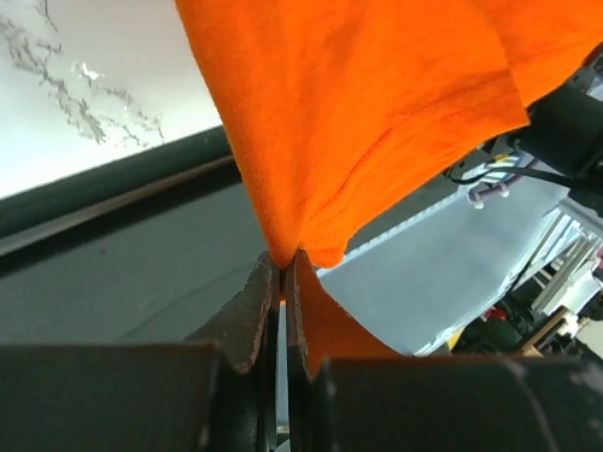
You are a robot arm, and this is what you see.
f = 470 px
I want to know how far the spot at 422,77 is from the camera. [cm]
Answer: 16.0 centimeters
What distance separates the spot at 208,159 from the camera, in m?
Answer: 0.218 meters
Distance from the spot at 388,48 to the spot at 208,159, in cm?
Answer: 10.2 centimeters
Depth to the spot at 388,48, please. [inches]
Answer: 5.9 inches
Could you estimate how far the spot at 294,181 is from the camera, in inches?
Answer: 5.2 inches
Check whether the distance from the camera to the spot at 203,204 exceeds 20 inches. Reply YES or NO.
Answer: NO
